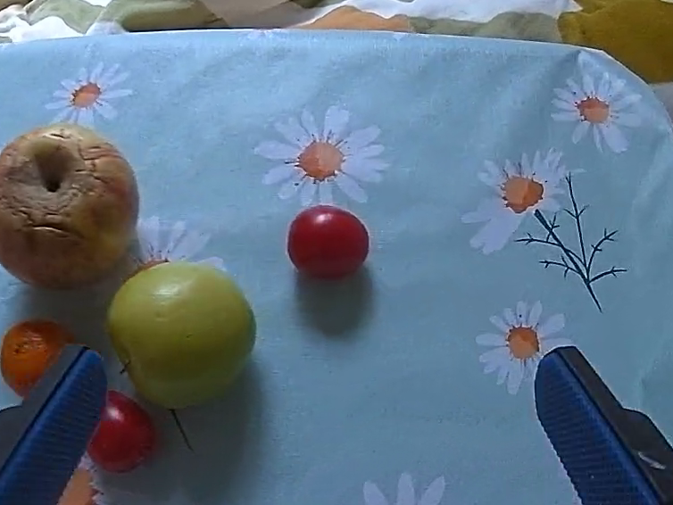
**Question:** What's the actual width across the red tomato at column 327, row 243 in mm?
**Answer:** Looks like 33 mm.

**Question:** Which object lies further away from the lens, the green fruit at column 178, row 319 or the red tomato at column 327, row 243?
**Answer:** The red tomato, by depth.

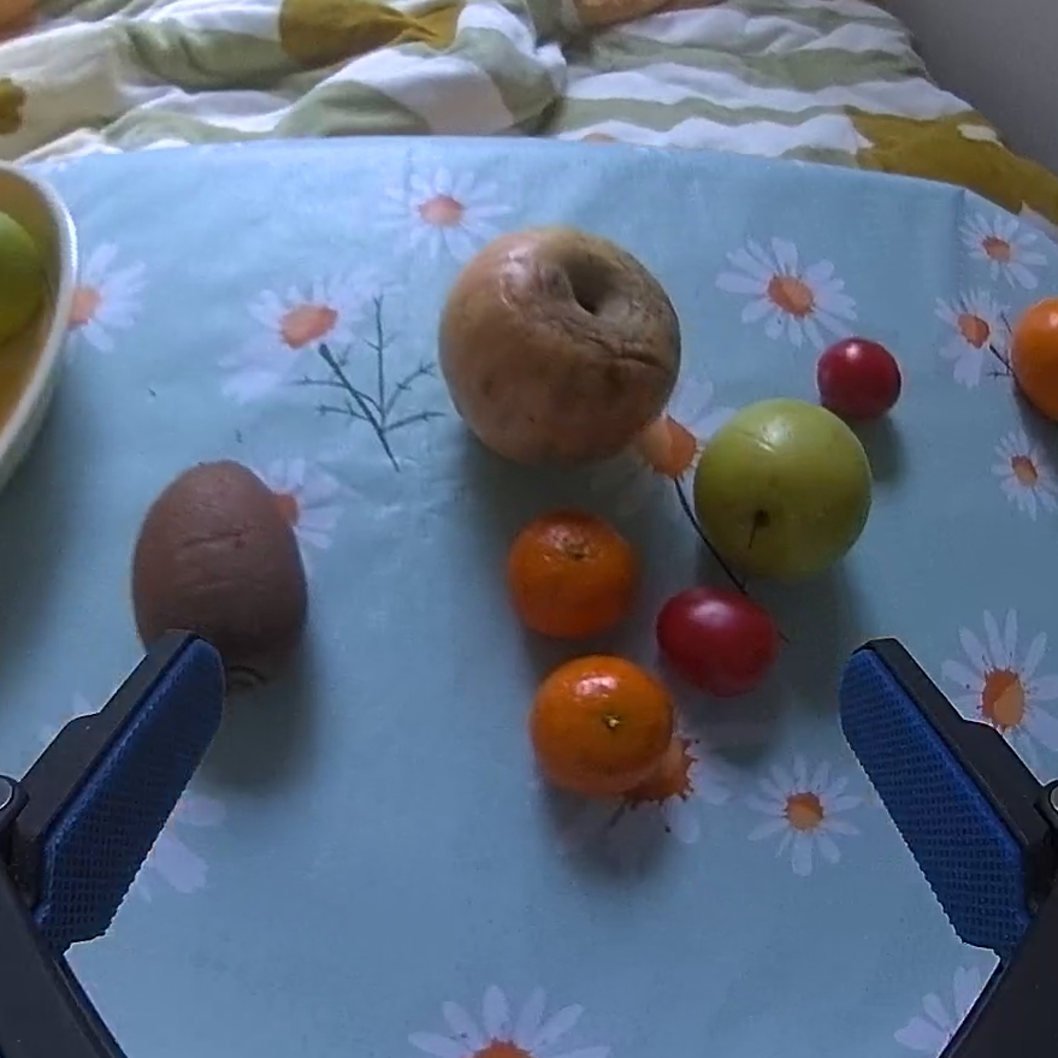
**Question:** What's the actual width across the wrinkled brown apple at column 556, row 330 in mm?
**Answer:** Looks like 67 mm.

